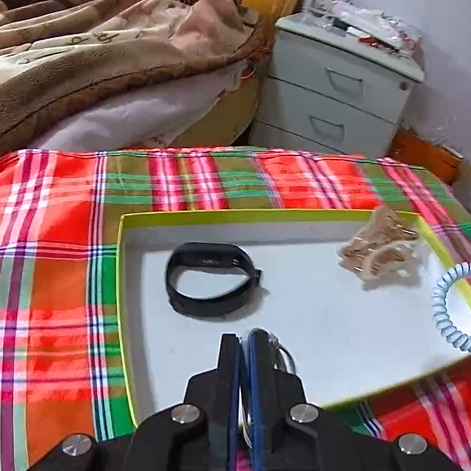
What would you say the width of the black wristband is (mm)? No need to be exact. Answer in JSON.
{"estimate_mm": 66}
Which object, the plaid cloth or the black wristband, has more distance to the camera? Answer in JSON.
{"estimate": "black wristband"}
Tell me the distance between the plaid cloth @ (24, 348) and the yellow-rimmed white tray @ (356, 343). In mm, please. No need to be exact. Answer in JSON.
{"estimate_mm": 223}
